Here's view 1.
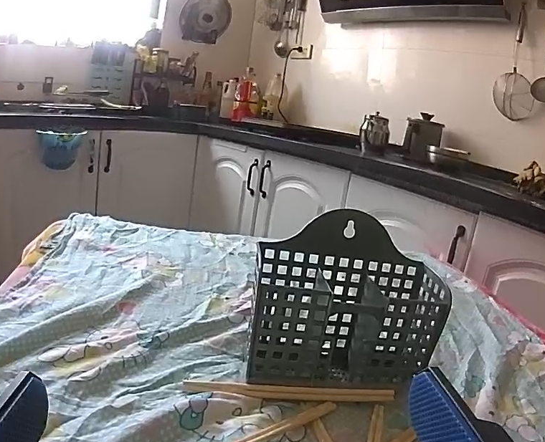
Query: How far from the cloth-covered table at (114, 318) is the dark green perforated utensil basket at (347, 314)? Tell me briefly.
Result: Best guess: 259 mm.
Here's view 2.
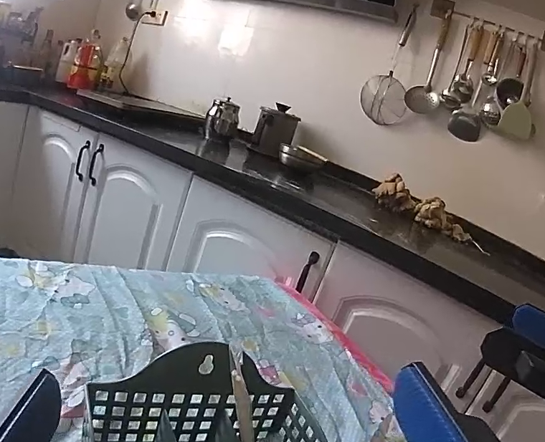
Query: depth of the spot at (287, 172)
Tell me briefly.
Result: 1160 mm or so.
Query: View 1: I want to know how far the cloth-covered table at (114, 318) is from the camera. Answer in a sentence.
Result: It's roughly 463 mm from the lens.
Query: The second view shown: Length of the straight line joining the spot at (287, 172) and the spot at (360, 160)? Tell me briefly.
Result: Roughly 363 mm in a straight line.
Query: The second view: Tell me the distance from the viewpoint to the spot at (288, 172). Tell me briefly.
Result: Looks like 1170 mm.
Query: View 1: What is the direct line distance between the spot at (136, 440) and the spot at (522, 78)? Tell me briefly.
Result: Around 1485 mm, point to point.
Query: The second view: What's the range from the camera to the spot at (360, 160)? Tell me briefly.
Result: Roughly 1416 mm.
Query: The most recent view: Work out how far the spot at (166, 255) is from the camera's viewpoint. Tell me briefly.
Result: Looks like 1112 mm.
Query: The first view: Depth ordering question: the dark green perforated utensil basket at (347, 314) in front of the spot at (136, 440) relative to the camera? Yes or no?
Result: No.
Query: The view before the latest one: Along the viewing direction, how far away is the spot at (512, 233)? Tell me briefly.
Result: Close to 821 mm.
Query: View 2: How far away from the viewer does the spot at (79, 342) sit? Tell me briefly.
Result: Roughly 487 mm from the viewpoint.
